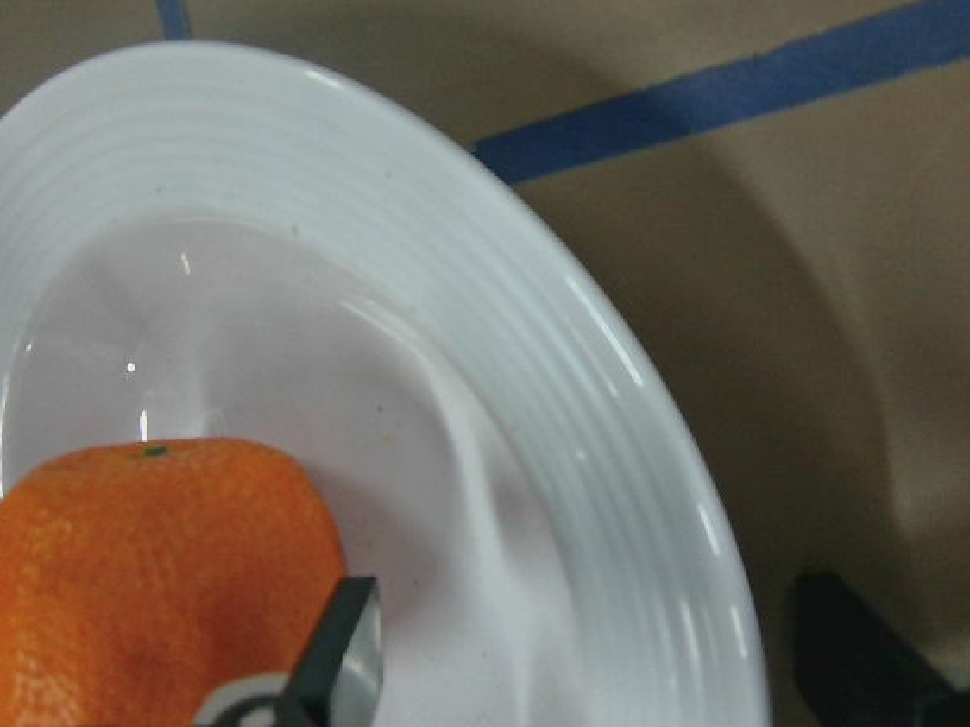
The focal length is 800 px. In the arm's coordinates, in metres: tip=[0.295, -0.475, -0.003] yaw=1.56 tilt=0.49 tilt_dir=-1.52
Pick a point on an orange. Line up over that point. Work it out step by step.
Orange: at (151, 572)
Spot straight below the gripper: (583, 601)
Gap right in the image ≈ -0.057 m
Gap up in the image ≈ 0.017 m
Image right, in the arm's axes = (cos(yaw), sin(yaw)) = (cos(1.56), sin(1.56)) = (0.011, 1.000)
Image up, in the arm's axes = (-sin(yaw), cos(yaw)) = (-1.000, 0.011)
Move = gap right × image right + gap up × image up = -0.057 × (0.011, 1.000) + 0.017 × (-1.000, 0.011) = (-0.018, -0.057) m
Target = tip + move = (0.295, -0.475) + (-0.018, -0.057) = (0.277, -0.532) m
Distance to move = √((-0.018)² + (-0.057)²) = 0.060 m
Lined up before moving (within 0.02 m)? 0.060 ≥ 0.02, so no
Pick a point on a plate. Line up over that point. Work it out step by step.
Plate: at (223, 242)
Spot straight below the gripper: (583, 601)
Gap right in the image ≈ -0.066 m
Gap up in the image ≈ 0.073 m
Image right, in the arm's axes = (cos(yaw), sin(yaw)) = (cos(1.56), sin(1.56)) = (0.011, 1.000)
Image up, in the arm's axes = (-sin(yaw), cos(yaw)) = (-1.000, 0.011)
Move = gap right × image right + gap up × image up = -0.066 × (0.011, 1.000) + 0.073 × (-1.000, 0.011) = (-0.074, -0.065) m
Target = tip + move = (0.295, -0.475) + (-0.074, -0.065) = (0.221, -0.540) m
Distance to move = √((-0.074)² + (-0.065)²) = 0.098 m
Lined up before moving (within 0.02 m)? 0.098 ≥ 0.02, so no
